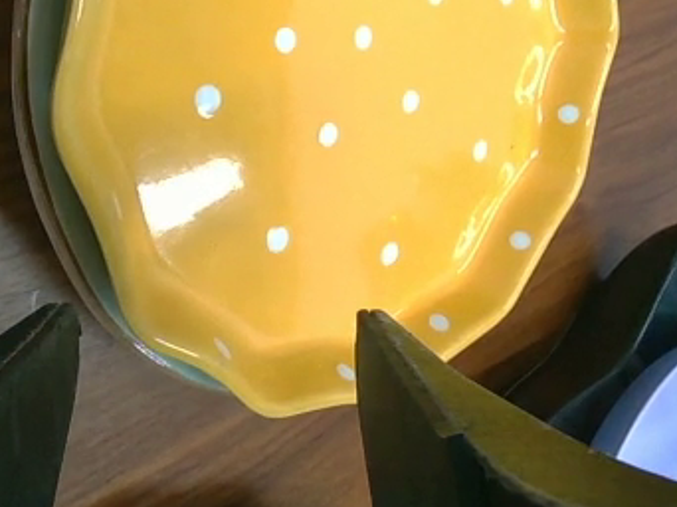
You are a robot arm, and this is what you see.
Q: Please estimate how far the plate at 339,36 lies ahead of the gripper tips along its pointing axis.
A: 0.088 m B: 0.249 m C: 0.176 m D: 0.125 m
A: A
Q: Give me the side offset to the plate at 339,36, measured from the fingertips.
A: 0.030 m to the left B: 0.030 m to the right
A: B
